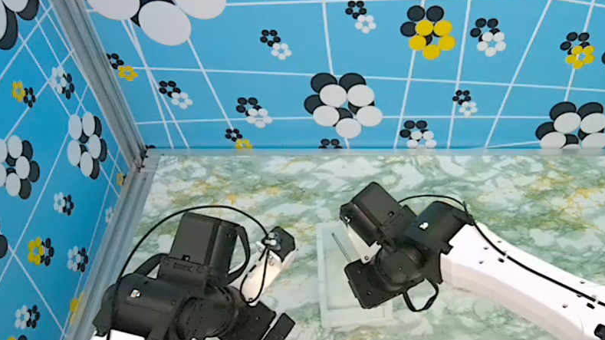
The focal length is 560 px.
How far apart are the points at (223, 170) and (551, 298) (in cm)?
83.3
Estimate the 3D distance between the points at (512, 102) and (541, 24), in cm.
18.1
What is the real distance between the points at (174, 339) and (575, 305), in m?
0.368
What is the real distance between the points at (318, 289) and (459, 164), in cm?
45.6
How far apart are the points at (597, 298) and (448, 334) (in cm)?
46.2
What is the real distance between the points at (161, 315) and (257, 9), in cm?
68.0
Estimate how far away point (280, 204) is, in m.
1.136
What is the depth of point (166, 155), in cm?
123.2
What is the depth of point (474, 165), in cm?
121.0
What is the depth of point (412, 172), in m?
1.198
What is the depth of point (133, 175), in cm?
125.1
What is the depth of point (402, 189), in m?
1.170
